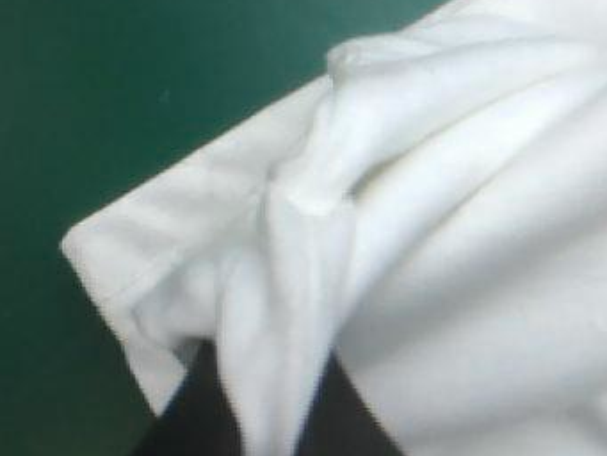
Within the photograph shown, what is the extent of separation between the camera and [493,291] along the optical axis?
15.9cm

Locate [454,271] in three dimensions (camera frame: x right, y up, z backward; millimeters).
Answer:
(26, -7, -156)

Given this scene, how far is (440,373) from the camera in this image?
6.30 inches

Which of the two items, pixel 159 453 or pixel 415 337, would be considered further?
pixel 415 337

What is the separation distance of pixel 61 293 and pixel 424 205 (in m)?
0.08

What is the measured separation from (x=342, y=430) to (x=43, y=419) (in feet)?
0.36

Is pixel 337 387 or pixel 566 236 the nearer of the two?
pixel 337 387

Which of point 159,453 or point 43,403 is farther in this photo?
point 43,403

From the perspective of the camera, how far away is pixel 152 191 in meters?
0.18

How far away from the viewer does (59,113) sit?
7.50 inches

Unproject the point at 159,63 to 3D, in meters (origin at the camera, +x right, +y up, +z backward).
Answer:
(-0.032, 0.036, -0.189)

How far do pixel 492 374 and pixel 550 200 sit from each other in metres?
0.03

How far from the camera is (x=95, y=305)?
7.25 inches

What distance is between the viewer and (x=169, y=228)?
181 mm

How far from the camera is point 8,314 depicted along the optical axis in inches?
7.35

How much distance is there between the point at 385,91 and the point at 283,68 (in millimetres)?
36

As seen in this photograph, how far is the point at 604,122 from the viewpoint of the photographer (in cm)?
15.7

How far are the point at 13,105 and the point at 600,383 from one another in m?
0.13

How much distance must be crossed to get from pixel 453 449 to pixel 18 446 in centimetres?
8.7

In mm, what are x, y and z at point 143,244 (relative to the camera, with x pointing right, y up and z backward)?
(-33, -4, -182)

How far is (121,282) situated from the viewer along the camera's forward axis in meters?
0.18
